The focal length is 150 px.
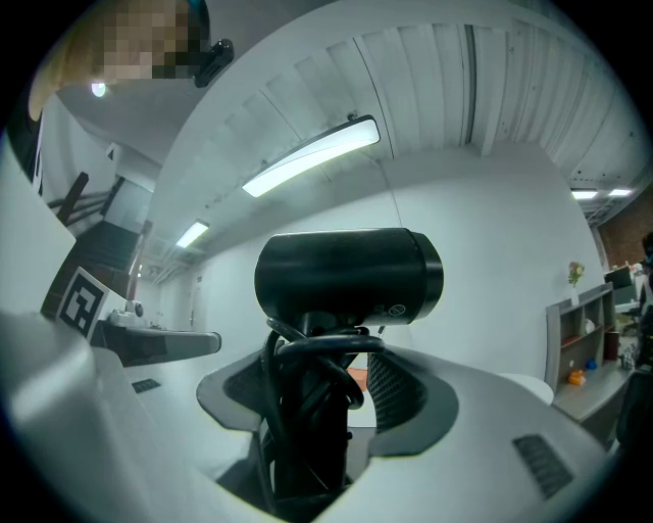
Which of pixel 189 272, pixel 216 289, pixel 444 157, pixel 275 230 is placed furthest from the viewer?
pixel 189 272

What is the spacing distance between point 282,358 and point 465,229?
4.424ft

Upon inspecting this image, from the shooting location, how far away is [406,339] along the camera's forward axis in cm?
77.3

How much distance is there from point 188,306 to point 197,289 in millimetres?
680

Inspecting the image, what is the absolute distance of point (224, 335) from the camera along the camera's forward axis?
1860 mm

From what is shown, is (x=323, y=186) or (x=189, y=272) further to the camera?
(x=189, y=272)

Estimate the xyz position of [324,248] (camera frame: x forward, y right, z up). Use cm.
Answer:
(9.9, -0.1, 0.9)

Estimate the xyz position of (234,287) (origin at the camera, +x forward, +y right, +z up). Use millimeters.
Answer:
(1988, -1313, -348)

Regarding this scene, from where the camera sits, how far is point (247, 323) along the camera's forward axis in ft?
5.520

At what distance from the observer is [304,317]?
9.7 centimetres

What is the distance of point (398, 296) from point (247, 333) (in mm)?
2027

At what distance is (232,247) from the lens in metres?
2.287

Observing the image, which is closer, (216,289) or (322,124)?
(322,124)

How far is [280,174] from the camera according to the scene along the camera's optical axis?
1.123 metres

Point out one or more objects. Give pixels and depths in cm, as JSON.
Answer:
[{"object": "barrel", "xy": [347, 275], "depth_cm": 9.4}]

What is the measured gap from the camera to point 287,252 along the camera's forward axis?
10.2 cm

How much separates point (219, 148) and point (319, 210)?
1171 millimetres

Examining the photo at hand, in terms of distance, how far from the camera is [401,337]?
2.558 ft
